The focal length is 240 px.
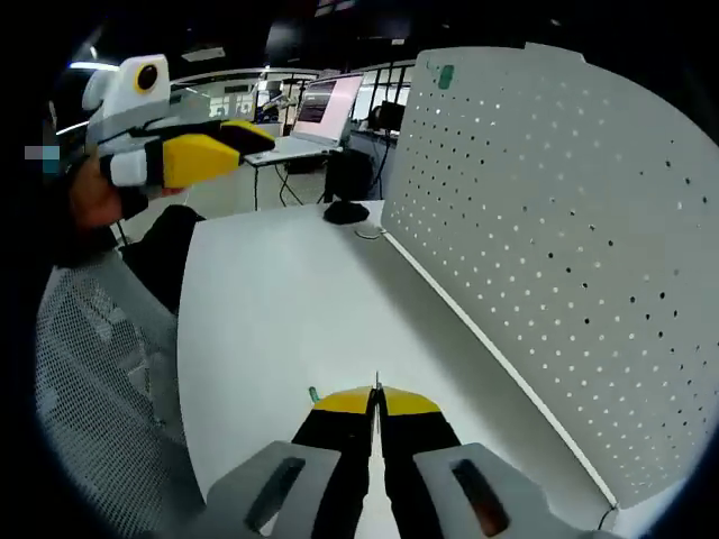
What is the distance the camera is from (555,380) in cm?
19.5

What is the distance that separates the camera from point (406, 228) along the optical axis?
0.411 meters

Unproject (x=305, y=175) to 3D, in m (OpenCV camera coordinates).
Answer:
(-1.024, -1.501, 3.258)

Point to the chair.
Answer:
(90, 371)

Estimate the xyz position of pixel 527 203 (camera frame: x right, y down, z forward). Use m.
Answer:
(0.166, -0.077, 0.208)

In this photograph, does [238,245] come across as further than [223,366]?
Yes

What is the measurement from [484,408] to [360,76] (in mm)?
769

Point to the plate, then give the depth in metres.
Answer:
(562, 247), 0.181 metres

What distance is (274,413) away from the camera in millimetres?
182

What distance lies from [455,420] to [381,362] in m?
0.106

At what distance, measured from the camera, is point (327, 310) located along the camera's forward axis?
29.9cm

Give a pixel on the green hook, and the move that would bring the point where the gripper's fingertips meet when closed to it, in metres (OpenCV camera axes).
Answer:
[312, 394], offset (-0.070, 0.062, 0.079)

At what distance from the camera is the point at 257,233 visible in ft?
1.356

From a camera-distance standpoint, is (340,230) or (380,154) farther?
(380,154)

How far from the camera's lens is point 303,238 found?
422mm

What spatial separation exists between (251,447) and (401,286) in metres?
0.295

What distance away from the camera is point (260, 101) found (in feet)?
12.519

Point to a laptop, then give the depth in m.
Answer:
(320, 107), 0.620 m

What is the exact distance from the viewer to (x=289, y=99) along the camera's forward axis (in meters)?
3.248

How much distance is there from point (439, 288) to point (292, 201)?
2.453m

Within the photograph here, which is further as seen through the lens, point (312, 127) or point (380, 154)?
point (380, 154)
